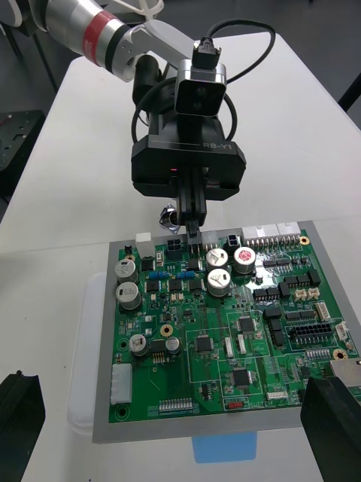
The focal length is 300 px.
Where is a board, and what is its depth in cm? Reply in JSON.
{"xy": [204, 370], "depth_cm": 20.3}
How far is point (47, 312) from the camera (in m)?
0.41
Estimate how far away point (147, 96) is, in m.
0.34
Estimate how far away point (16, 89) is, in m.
2.70
